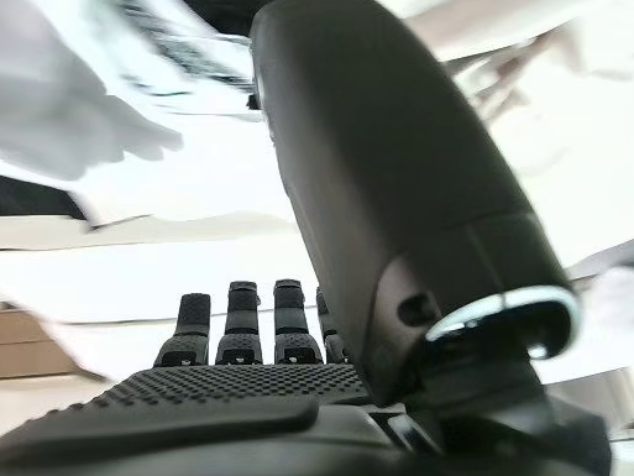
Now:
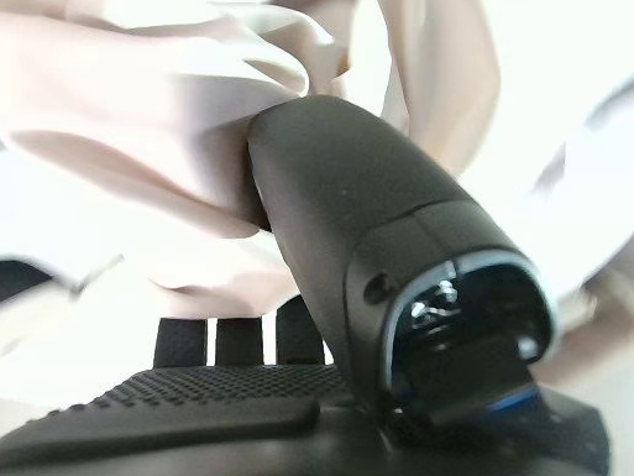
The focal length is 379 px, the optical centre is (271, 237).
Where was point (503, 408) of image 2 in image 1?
on the gripper
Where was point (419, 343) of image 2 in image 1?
on the gripper
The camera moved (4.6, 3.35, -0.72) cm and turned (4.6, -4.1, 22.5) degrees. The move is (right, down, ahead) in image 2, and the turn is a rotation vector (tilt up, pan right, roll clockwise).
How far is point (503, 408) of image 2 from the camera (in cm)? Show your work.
Match in image 1: it moves with the camera, so can't triangulate
Depth by eye ≈ 4.7 cm
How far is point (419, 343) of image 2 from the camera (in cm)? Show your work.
Match in image 1: it moves with the camera, so can't triangulate
Depth by eye ≈ 5.2 cm
